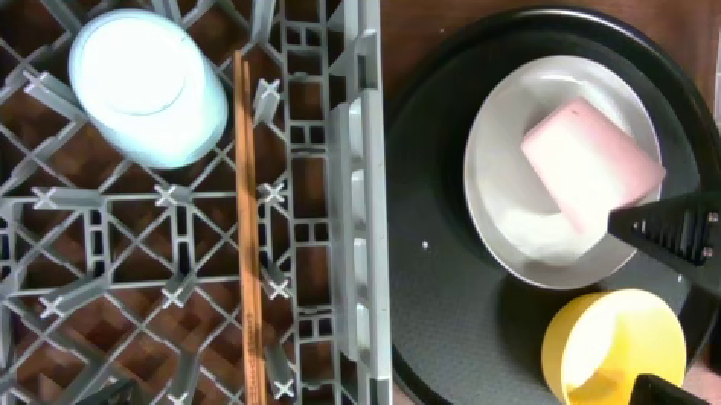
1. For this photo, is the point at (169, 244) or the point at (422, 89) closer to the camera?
The point at (169, 244).
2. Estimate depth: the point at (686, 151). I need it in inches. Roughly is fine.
Around 17 inches.
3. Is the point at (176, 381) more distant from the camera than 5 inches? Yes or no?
Yes.
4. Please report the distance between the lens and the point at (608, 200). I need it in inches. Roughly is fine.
Around 14 inches.
